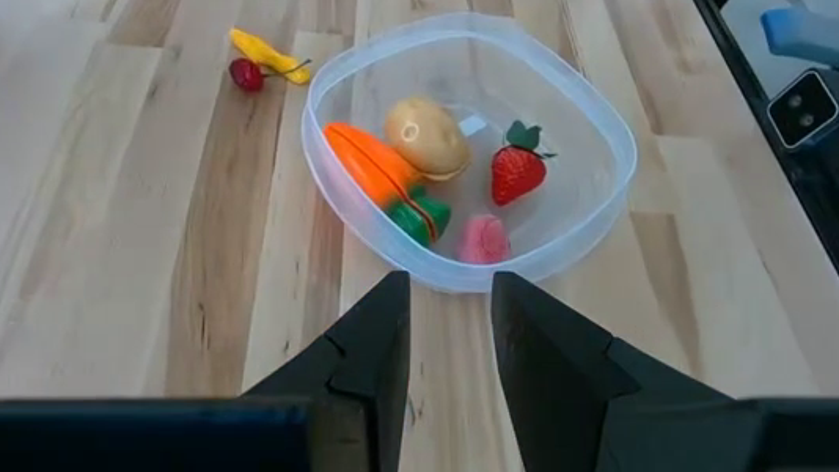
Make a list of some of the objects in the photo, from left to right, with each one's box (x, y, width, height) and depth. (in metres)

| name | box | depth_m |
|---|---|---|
| red toy cherry | [229, 58, 35, 35] | 0.334 |
| yellow toy banana | [229, 28, 82, 57] | 0.349 |
| clear plastic container | [302, 13, 334, 280] | 0.383 |
| orange toy carrot | [324, 123, 97, 88] | 0.270 |
| brown toy egg | [385, 98, 86, 83] | 0.284 |
| pink toy | [459, 214, 52, 50] | 0.270 |
| red toy strawberry | [492, 121, 63, 85] | 0.291 |

